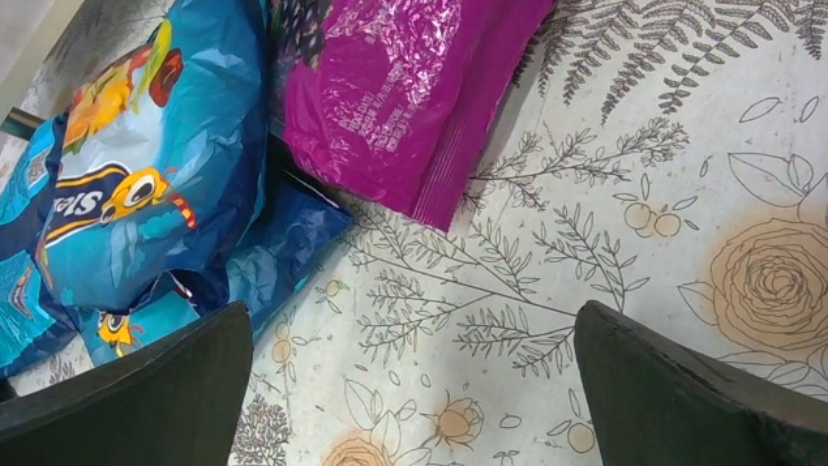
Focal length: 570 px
To sit in the horizontal centre of the image, should the blue bag seen at (x=20, y=323) move right or left?
Answer: Right
Is the magenta bag seen at (x=411, y=4) located more than 5 cm to one side of the gripper's pointing line? Write 1 for yes and 0 for no.
Answer: 0
To put the blue bag seen at (x=20, y=323) at the magenta bag seen at (x=411, y=4), which way in the frame must it move? Answer with up or down.
Answer: Up
To reach where the magenta bag seen at (x=411, y=4) sits, must the blue bag seen at (x=20, y=323) move closer to the camera or farther from the camera?
Answer: Closer
